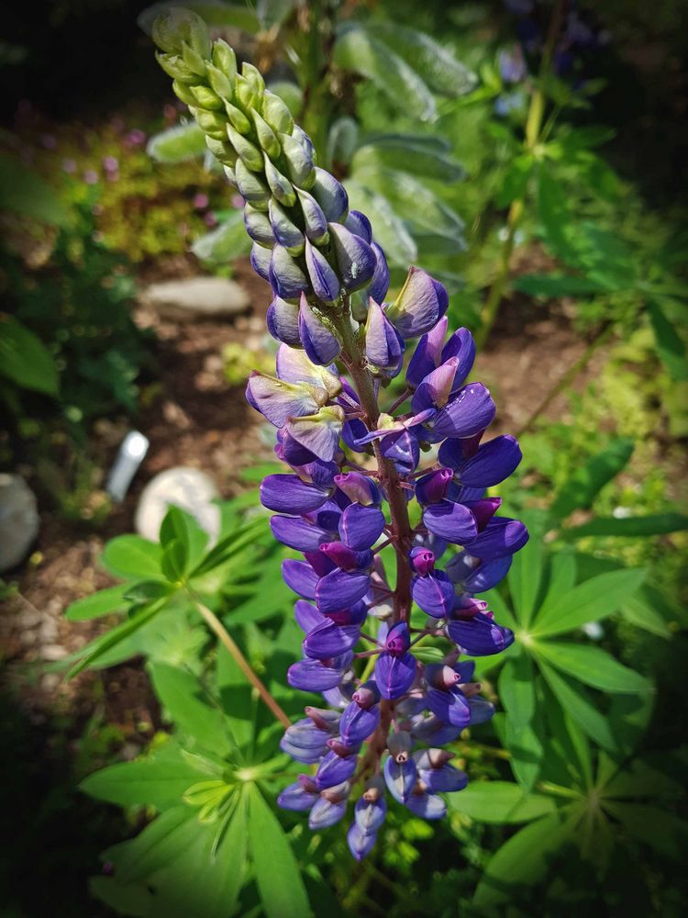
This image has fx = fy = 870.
(1) how far away is the tall green leaf blade at [589, 601] from the lupine flower spike at [371, 484]
A: 2.1 inches
B: 8.1 inches
C: 4.2 inches
Solution: C
(2) 1 inch wide hole, the green leaf at [144, 780] pass or not
A: Yes
B: No
Solution: A
(3) The lupine flower spike at [371, 484] width?
A: 1.1 inches
B: 0.6 inches
C: 2.0 inches
Solution: C
(4) What width must the gripper clear to close on the individual purple petal at [482, 461]?
Solution: 0.3 inches
(5) For my lab report, what is the width of the tall green leaf blade at [589, 601]?
Solution: 0.5 inches
(6) the tall green leaf blade at [589, 601] vs the lupine flower spike at [371, 484], which is further away
A: the lupine flower spike
B: the tall green leaf blade
Solution: B
